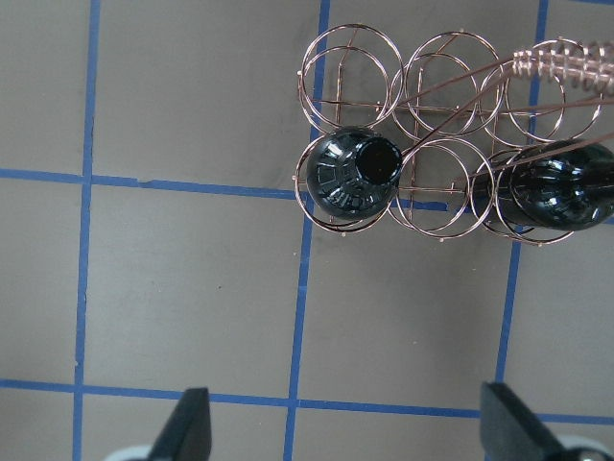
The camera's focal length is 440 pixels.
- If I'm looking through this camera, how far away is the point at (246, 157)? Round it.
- 48 centimeters
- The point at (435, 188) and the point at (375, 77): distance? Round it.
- 14 centimeters
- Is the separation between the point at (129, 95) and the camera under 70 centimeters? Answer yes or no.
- yes
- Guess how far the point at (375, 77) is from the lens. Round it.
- 48 centimeters
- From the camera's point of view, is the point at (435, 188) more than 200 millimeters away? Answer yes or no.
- yes
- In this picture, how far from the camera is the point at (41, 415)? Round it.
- 51 centimeters
